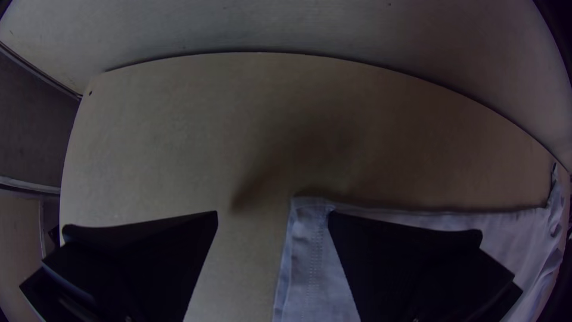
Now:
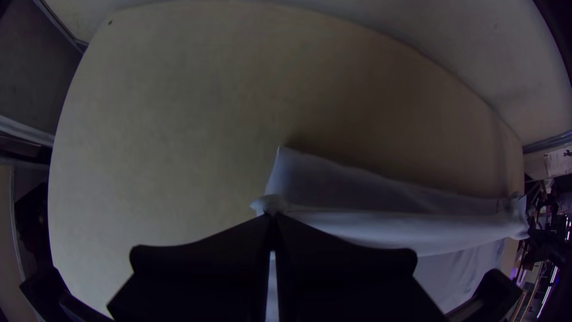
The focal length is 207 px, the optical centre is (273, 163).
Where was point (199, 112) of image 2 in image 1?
hidden
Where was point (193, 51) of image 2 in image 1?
[167, 159]
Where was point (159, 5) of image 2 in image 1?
[133, 66]
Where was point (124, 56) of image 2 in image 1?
[99, 150]
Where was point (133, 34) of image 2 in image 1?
[106, 114]
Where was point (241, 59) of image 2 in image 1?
[233, 180]
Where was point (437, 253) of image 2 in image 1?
out of view
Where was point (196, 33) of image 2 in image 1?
[171, 122]
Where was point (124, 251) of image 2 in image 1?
out of view
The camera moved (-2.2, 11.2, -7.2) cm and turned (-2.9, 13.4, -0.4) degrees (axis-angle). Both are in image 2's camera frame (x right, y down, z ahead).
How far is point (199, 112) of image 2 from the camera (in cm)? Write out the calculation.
Same point in image 1: hidden, so can't triangulate
Depth: about 18.2 cm
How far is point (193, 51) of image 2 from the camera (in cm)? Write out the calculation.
Same point in image 1: (167, 159)
Lens distortion: too large to triangulate
Depth: about 18.9 cm
